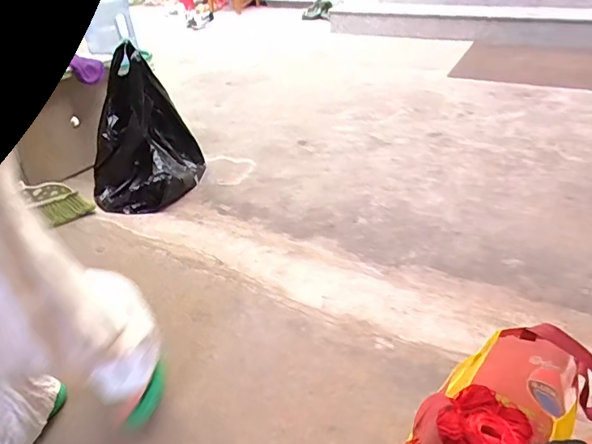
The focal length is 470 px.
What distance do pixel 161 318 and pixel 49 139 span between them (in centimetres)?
108.4

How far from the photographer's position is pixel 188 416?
96.6 centimetres

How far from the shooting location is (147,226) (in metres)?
1.617

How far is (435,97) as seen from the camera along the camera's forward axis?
206.4 cm

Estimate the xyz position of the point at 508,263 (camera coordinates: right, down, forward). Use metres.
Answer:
(0.589, 0.115, 1.289)

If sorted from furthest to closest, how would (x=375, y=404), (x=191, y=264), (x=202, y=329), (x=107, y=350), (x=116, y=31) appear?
(x=116, y=31) → (x=191, y=264) → (x=202, y=329) → (x=375, y=404) → (x=107, y=350)

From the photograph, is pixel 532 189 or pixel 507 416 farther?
pixel 532 189

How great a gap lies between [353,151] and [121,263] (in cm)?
101.4

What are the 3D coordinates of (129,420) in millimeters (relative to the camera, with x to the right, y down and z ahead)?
(-332, 394, 929)

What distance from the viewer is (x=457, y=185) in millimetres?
1648

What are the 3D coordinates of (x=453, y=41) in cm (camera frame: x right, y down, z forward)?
(75.1, -86.2, 223.0)

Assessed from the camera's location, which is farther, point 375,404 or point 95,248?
point 95,248

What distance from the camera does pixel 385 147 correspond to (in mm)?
1899

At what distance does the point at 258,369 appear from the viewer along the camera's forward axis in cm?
107.9

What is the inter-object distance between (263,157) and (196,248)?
25.94 inches

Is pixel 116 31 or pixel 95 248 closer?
pixel 95 248

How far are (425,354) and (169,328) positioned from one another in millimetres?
631

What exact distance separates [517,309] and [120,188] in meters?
1.380

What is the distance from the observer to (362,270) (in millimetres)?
1365

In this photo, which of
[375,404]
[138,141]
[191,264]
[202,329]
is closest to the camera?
[375,404]

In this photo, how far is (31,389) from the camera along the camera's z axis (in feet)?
3.064

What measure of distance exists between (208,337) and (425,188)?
933mm

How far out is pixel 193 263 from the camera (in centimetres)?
140.8
